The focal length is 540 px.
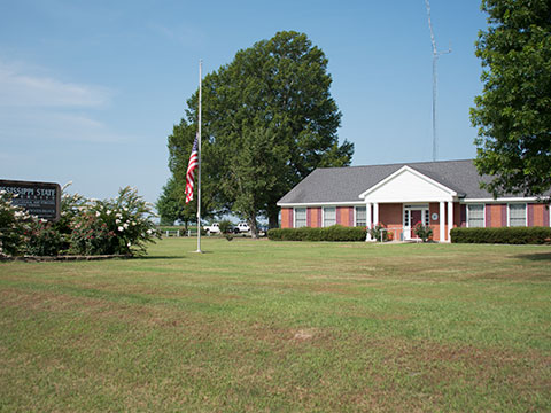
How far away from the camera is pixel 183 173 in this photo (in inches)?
2058

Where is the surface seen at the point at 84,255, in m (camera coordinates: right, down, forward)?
(-5.90, 1.51, 16.63)

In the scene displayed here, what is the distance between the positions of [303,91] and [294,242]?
22872 millimetres

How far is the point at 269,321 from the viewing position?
6.92m

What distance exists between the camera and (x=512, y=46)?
15.8 m

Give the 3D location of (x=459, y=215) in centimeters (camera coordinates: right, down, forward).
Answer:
(1191, 56, 3507)

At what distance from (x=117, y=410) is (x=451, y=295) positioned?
248 inches

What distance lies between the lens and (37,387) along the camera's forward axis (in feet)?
16.7

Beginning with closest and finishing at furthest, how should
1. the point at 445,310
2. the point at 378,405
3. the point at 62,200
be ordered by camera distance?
the point at 378,405, the point at 445,310, the point at 62,200

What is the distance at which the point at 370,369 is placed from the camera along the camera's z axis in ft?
17.0

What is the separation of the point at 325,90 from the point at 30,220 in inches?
1636

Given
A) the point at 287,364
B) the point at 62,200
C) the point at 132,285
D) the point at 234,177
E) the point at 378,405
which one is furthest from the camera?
the point at 234,177

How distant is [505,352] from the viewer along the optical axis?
5.60 meters

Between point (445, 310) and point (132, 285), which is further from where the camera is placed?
point (132, 285)

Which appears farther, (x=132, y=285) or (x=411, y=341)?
(x=132, y=285)

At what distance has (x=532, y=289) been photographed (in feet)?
32.4

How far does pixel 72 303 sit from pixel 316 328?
3970mm

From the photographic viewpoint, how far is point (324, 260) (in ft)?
55.5

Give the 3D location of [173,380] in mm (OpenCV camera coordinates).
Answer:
(-967, 1654, 5131)

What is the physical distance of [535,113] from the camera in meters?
14.0

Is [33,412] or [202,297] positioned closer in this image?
[33,412]

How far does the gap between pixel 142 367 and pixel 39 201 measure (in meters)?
13.8

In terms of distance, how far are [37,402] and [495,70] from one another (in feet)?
47.4
